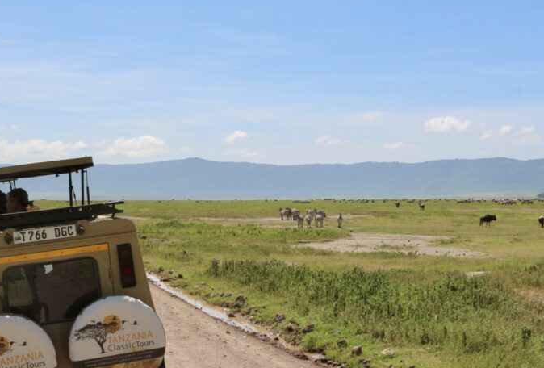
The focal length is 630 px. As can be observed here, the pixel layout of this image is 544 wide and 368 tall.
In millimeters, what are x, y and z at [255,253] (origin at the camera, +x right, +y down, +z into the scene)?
(-941, 4058, 36811)

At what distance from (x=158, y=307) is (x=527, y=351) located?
11.6 metres

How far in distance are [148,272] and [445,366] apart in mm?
19252

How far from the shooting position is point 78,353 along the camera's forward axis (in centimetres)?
808

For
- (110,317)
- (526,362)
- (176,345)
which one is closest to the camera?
(110,317)

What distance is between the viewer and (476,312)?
1808cm

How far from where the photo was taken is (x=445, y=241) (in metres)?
46.0

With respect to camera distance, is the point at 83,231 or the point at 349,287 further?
the point at 349,287

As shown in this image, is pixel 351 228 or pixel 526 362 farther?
pixel 351 228

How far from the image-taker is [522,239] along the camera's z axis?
48390 mm

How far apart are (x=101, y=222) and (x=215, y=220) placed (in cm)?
6723

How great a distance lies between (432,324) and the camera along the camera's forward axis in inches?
634

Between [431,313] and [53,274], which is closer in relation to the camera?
[53,274]

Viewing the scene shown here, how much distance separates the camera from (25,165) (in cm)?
1155

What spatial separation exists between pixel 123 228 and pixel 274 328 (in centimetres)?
951

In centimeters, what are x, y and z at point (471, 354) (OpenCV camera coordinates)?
(439, 376, 1364)

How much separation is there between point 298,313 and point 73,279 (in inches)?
425

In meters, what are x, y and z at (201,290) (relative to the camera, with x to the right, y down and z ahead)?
(-2.64, 4.03, 24.00)

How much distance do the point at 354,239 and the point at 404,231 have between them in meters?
9.22

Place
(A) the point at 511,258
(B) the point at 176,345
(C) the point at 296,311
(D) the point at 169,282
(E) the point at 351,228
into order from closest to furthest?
(B) the point at 176,345 < (C) the point at 296,311 < (D) the point at 169,282 < (A) the point at 511,258 < (E) the point at 351,228

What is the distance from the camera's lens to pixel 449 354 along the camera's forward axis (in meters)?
13.7

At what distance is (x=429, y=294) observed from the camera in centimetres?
2009

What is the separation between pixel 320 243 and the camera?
4505cm
